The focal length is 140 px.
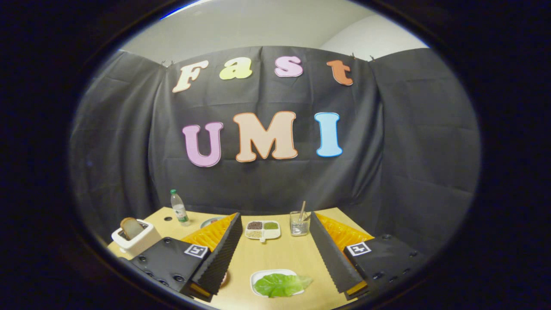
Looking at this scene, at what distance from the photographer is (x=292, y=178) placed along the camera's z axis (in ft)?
2.828

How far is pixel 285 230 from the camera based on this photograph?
0.612 meters

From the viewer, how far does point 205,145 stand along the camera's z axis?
2.690 ft

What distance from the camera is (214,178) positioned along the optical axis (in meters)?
0.835

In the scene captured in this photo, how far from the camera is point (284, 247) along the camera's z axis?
0.473 meters

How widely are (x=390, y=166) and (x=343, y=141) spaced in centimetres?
41.5

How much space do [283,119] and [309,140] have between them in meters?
0.216

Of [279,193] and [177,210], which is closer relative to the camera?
[177,210]

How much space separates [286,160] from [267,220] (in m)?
0.417

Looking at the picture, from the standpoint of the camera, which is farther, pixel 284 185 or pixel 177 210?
pixel 284 185

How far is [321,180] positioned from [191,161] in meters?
0.870

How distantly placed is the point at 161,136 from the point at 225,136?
0.567m

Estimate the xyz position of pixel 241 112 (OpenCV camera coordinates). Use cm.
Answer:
(-24.3, -35.0, 82.5)

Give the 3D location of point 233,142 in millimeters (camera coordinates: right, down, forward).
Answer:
(-286, -130, 830)

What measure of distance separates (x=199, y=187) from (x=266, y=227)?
0.546 metres

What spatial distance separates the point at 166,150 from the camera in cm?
79.3

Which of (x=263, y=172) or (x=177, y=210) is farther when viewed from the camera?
(x=263, y=172)

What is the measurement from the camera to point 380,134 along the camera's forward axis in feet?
2.692

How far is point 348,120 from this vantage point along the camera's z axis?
855mm

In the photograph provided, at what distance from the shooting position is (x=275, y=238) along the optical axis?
541mm

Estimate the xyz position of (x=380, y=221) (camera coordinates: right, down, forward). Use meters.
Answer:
(0.774, 0.532, 0.784)
